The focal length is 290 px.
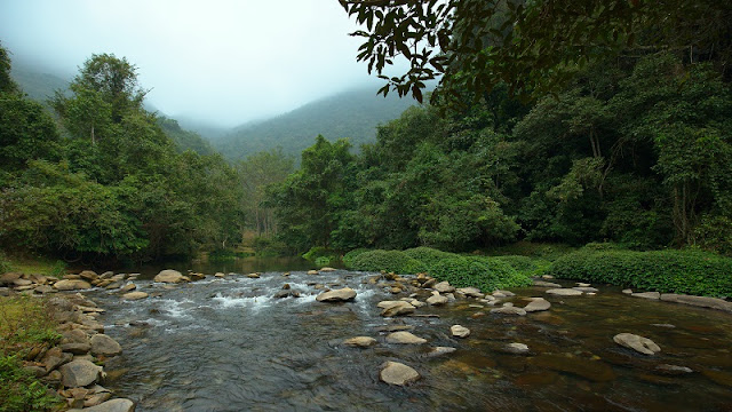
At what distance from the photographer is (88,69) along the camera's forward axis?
25.3 meters

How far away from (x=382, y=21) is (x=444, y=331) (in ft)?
18.2

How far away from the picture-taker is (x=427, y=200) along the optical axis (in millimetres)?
18797

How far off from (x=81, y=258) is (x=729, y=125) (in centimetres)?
2912

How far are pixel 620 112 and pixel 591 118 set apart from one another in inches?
44.2

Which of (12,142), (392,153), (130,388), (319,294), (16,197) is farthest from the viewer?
(392,153)

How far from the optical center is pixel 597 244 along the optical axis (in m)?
12.9

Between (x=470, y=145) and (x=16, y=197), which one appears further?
(x=470, y=145)

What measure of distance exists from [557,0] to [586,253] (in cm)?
1156

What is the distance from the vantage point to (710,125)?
10.4 m

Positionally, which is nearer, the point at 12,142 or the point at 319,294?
the point at 319,294

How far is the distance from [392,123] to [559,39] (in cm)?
2517

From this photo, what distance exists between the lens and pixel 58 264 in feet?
45.3

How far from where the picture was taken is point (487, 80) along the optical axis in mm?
2701

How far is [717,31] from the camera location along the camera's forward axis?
321 cm

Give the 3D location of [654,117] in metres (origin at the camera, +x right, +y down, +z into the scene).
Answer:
(11.52, -3.53, 11.64)

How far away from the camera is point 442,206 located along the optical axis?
666 inches

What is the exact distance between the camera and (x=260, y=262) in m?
26.4

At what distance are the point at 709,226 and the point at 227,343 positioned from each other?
14539 millimetres

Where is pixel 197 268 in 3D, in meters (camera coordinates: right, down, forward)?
(-11.87, 4.39, 20.55)

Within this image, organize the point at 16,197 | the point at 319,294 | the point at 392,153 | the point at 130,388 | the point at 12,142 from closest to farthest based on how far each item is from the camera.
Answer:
the point at 130,388
the point at 319,294
the point at 16,197
the point at 12,142
the point at 392,153

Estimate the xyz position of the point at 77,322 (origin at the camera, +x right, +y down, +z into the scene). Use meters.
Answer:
(-5.88, 2.36, 5.94)

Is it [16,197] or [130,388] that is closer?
[130,388]
